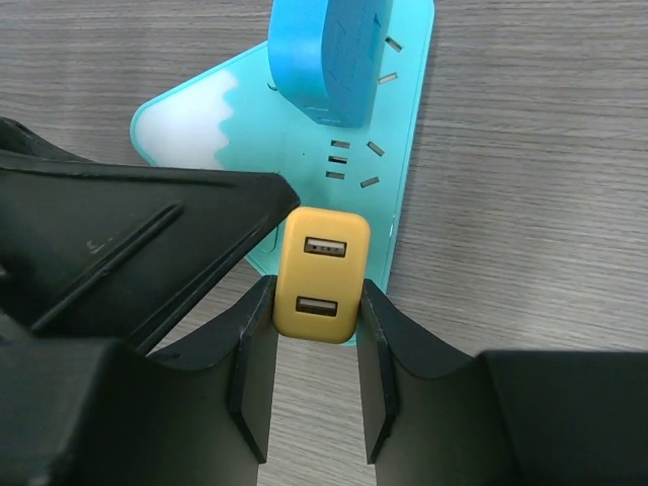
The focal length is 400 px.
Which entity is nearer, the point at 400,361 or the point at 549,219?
the point at 400,361

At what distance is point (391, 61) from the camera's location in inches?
6.10

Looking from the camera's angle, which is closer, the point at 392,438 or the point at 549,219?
the point at 392,438

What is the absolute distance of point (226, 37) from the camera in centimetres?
21.4

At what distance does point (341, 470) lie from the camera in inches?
7.83

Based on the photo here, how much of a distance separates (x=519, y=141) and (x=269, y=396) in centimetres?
14.6

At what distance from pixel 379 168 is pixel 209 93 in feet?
0.24

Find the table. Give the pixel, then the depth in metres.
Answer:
(525, 153), 0.171 metres

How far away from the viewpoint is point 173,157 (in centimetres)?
16.3

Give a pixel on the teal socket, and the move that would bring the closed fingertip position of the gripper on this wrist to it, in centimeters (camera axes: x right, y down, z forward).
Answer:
(400,100), offset (3.2, -7.4, 0.6)

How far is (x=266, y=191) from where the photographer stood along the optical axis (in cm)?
12.5

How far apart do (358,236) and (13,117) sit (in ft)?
0.89

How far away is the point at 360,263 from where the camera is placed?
0.12 metres

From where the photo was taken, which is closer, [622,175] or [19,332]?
[19,332]

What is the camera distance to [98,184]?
10.6 cm

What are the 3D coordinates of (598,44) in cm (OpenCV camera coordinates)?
(11.3, -8.2, 16.2)

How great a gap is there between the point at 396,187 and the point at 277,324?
75mm

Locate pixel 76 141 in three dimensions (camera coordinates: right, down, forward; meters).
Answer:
(-0.156, -0.064, 0.246)

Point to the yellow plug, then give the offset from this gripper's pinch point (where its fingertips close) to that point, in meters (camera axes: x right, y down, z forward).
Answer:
(322, 273), offset (0.002, -0.009, -0.030)

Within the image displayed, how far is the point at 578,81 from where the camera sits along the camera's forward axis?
0.541 ft

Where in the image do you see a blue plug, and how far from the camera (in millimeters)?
[329, 51], 117 millimeters
